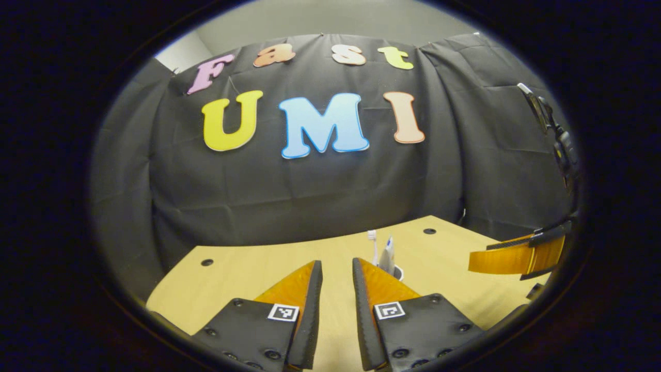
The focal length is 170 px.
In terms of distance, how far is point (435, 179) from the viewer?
3.160ft

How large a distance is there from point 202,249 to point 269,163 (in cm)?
66.2

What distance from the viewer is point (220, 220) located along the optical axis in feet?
2.54

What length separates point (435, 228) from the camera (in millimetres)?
734

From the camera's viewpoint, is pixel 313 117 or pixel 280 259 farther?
pixel 313 117

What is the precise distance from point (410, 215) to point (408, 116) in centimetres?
74.8

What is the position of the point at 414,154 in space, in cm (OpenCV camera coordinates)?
(56.1, -25.9, 97.4)

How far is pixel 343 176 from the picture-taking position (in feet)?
2.99

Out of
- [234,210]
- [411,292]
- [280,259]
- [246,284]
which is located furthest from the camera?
[234,210]

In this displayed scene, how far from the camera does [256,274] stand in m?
0.47

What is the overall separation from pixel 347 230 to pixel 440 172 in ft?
2.54

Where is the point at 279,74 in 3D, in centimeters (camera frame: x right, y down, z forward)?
(-34.3, -87.0, 81.3)

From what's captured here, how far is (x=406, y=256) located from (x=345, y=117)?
87.3 cm

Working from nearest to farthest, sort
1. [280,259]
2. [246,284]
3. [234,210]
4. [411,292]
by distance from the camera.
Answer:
1. [411,292]
2. [246,284]
3. [280,259]
4. [234,210]

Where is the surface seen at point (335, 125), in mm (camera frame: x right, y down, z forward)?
(32, -409, 885)

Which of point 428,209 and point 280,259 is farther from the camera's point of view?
point 428,209

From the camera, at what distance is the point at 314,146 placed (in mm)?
877

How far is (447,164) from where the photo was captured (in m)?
0.94

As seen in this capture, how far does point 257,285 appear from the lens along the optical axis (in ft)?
1.31

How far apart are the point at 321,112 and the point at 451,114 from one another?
989 mm

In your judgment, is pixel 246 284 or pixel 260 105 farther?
pixel 260 105

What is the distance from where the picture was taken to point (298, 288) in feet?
0.29

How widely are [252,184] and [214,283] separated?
1.983ft
